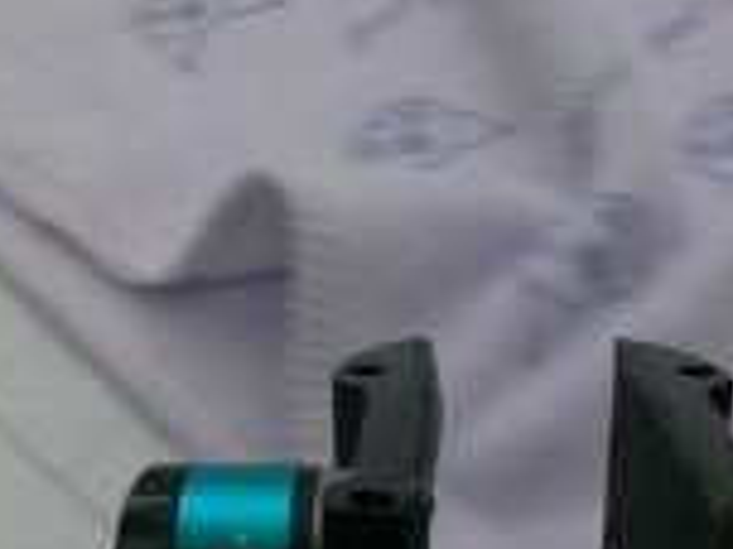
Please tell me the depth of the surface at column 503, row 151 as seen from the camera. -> 7.7 inches
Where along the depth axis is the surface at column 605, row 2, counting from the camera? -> 8.5 inches
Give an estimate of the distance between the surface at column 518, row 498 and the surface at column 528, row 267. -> 1.6 inches
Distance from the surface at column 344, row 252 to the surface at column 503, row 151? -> 1.7 inches
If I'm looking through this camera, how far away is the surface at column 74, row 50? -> 8.8 inches
